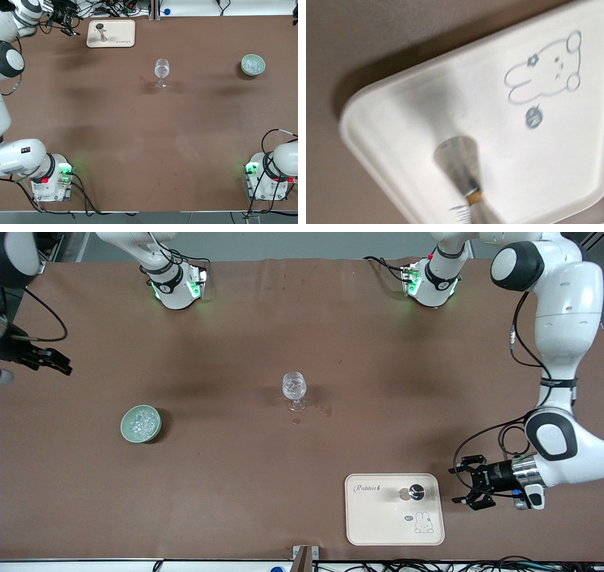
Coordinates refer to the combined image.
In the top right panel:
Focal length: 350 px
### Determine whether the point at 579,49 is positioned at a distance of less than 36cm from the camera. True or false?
true

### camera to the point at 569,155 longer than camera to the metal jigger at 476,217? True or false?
true

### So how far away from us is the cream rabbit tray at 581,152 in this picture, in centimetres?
approx. 37.1cm

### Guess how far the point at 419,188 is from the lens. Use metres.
approx. 0.326m

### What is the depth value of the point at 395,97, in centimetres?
approx. 24.6cm

